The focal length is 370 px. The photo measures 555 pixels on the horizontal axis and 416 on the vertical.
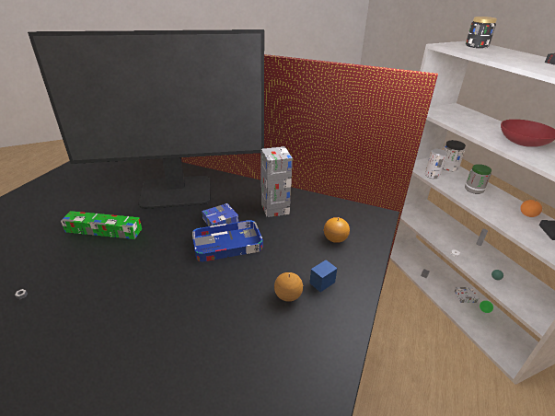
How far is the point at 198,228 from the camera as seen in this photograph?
0.996 m

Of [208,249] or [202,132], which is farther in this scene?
[202,132]

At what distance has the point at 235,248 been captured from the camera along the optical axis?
936 millimetres

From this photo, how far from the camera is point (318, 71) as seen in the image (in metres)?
1.130

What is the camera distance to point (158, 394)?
2.127 feet

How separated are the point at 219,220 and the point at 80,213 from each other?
0.386 meters

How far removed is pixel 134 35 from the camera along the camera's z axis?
0.915 m

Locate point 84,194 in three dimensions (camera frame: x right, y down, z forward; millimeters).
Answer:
(-622, -43, 1170)

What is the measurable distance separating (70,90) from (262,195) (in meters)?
0.592

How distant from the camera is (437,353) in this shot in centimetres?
155.9

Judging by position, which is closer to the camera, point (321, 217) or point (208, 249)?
point (208, 249)

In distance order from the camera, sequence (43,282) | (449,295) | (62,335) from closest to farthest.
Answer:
1. (62,335)
2. (43,282)
3. (449,295)

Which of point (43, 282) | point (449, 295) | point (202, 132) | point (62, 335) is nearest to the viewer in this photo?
point (62, 335)

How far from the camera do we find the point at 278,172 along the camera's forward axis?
3.327ft

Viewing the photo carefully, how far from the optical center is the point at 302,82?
1.168 metres

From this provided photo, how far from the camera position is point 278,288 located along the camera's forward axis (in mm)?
804

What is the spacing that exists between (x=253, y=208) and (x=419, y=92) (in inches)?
23.19

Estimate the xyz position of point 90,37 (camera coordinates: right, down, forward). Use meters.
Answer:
(-0.464, -0.424, 0.900)

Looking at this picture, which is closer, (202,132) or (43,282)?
(43,282)

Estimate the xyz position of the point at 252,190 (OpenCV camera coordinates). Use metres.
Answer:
(-0.083, -0.056, 1.212)

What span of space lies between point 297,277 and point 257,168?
26.87 inches

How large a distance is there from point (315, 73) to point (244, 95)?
9.80 inches

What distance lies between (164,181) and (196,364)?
0.694m
